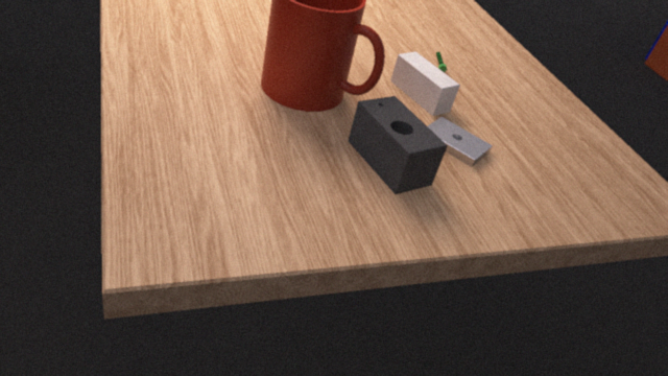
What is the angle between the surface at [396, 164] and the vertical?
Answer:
0 deg
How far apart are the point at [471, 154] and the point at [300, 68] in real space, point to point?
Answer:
18.3 centimetres
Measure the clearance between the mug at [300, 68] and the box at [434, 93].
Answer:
6.6 centimetres
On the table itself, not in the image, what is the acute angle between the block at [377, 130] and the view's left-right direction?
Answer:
60 deg
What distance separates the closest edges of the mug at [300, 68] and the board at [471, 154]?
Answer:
6.4 centimetres
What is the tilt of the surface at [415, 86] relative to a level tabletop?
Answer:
90 deg
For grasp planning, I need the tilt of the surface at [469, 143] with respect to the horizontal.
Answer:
0 deg
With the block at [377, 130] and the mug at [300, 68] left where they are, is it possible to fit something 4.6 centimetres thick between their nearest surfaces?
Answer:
No
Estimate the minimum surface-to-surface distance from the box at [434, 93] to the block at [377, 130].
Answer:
7.6 centimetres
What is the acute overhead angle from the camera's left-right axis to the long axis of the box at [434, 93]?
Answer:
55 deg
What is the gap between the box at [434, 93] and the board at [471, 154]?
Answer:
1.3 centimetres
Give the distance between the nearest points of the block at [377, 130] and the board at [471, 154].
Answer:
3.7 centimetres
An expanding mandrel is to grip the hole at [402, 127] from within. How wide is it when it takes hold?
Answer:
2.1 centimetres
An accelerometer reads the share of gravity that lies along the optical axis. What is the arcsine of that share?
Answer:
39 deg
